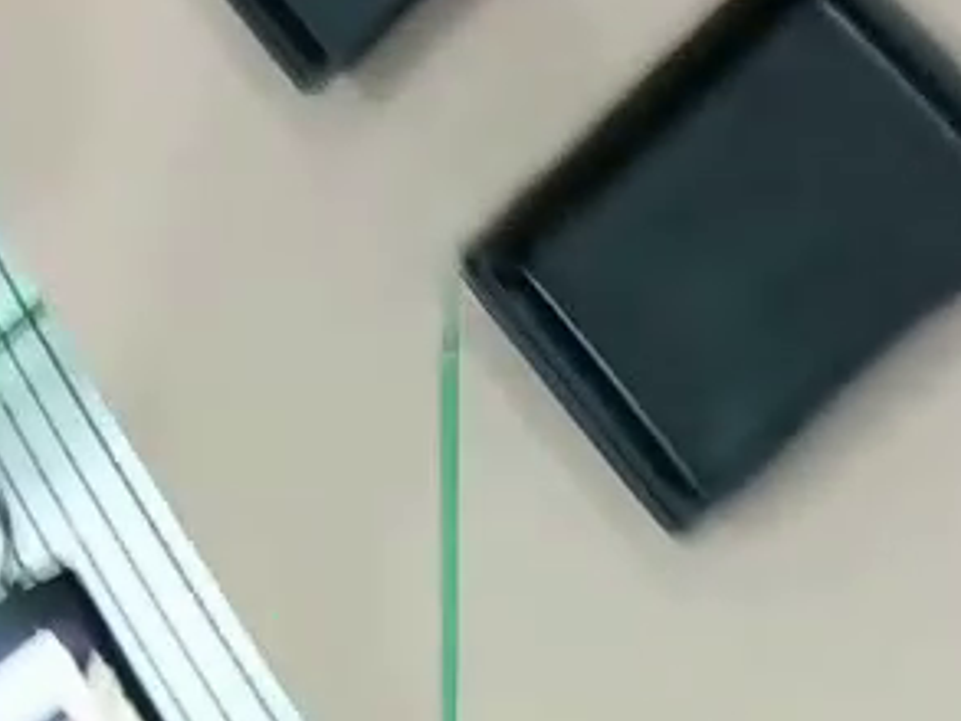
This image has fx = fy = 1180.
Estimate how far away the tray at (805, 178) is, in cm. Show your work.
Actual size ≈ 13.1 cm
Edge pixels: (631, 97), (870, 362)
Size in pixels = √((870 - 631)² + (362 - 97)²) = 357 px
Distance from the camera = focal length · actual size / size in pixels = 1180 · 13.1 / 357 = 43.3 cm
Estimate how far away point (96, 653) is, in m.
0.759
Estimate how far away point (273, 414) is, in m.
0.530
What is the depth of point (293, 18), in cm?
50.2
